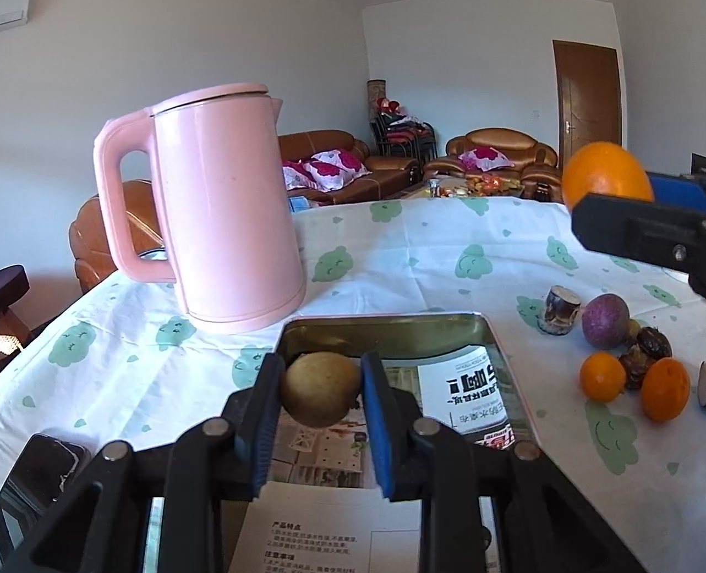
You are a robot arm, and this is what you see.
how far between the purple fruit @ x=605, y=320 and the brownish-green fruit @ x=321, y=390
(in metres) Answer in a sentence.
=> I get 0.26 m.
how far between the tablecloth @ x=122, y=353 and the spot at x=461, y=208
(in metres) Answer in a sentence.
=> I get 0.45 m.
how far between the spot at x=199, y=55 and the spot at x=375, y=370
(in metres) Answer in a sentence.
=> I get 2.99 m.
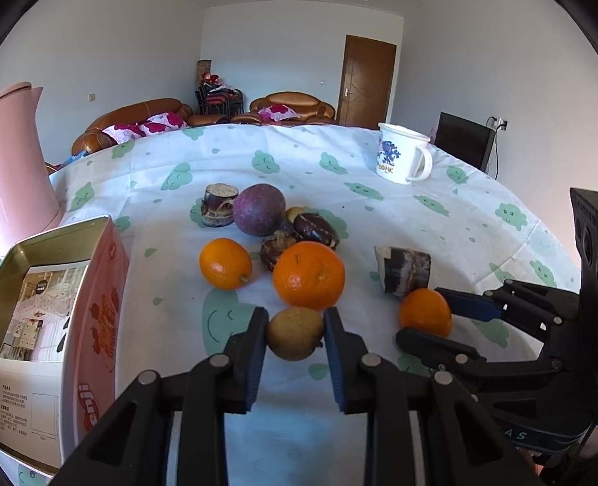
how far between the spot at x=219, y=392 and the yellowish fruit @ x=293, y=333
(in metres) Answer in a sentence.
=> I get 0.04 m.
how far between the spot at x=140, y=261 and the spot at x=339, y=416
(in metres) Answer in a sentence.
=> I get 0.20 m.
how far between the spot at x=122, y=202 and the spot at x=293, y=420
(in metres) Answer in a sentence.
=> I get 0.32 m.
